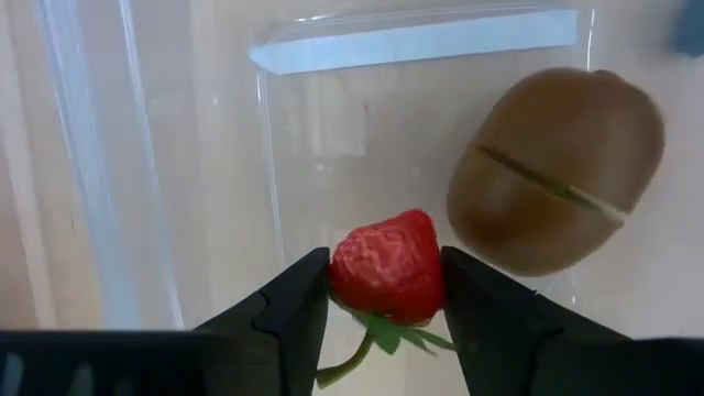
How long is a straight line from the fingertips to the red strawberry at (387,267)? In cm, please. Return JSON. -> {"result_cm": 1.8}
